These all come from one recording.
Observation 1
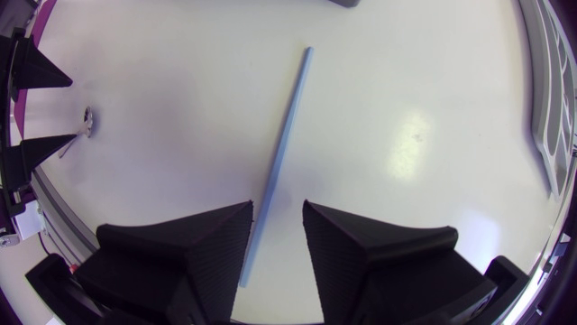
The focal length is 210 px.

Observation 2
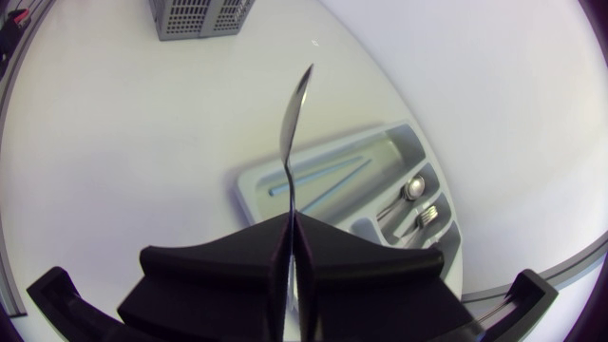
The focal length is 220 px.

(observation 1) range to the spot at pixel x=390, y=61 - 11 cm
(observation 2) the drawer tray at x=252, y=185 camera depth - 19 cm
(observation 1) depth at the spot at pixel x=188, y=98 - 12 cm
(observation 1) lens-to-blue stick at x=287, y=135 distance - 12 cm
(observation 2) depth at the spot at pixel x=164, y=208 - 17 cm
